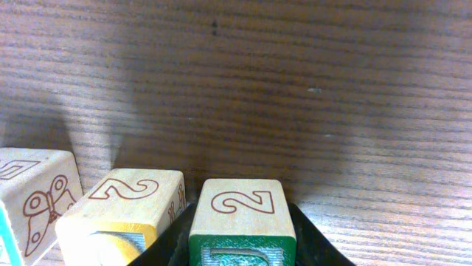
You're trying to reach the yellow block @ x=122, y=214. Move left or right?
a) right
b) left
b) left
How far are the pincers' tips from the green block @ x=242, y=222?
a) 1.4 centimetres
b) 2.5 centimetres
b) 2.5 centimetres
